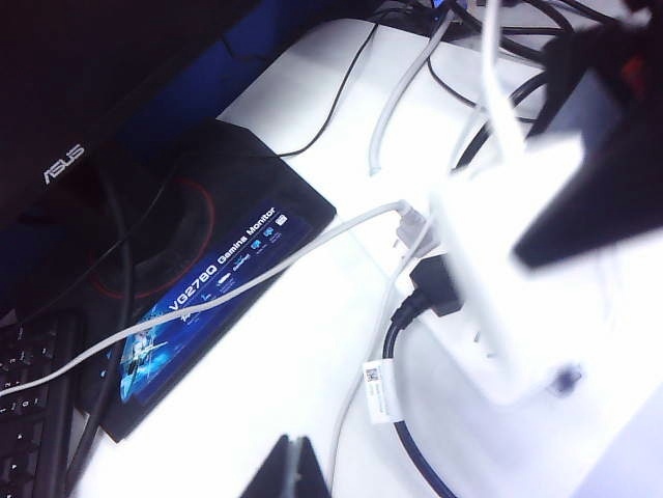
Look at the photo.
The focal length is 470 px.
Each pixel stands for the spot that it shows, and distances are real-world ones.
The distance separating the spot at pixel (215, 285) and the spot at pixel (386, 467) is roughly 0.181 m.
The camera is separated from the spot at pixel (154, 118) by 0.425 m.
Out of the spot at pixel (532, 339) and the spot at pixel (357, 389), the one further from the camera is the spot at pixel (357, 389).
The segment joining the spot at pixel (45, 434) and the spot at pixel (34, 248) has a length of 0.163 m.
